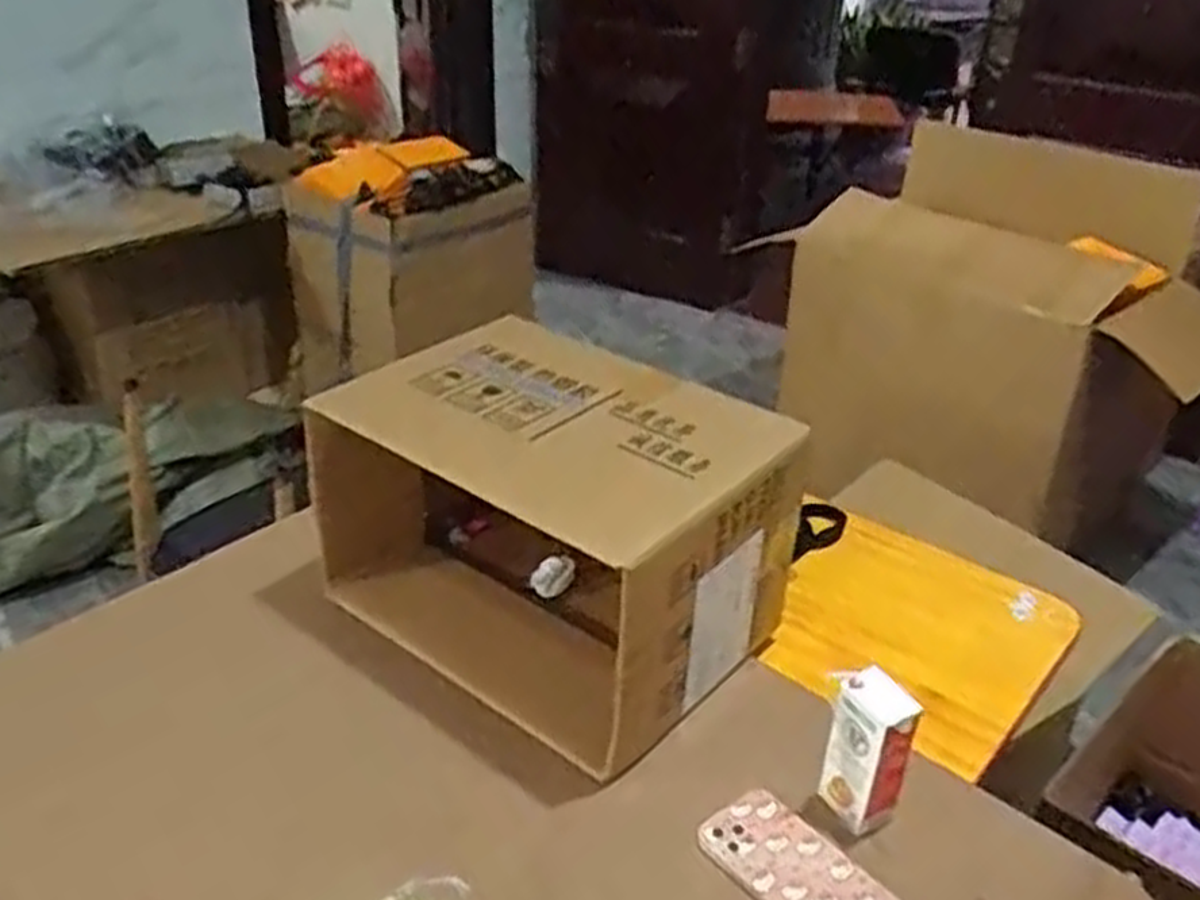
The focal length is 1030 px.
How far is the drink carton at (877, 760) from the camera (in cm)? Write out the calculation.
Edges: (880, 667), (855, 836)
True span ≈ 14.0 cm
Span in the image = sqrt((880 - 855)^2 + (836 - 667)^2) = 171 px
Distance = focal length * true span / span in the image = 1030 * 14.0 / 171 = 84.3 cm
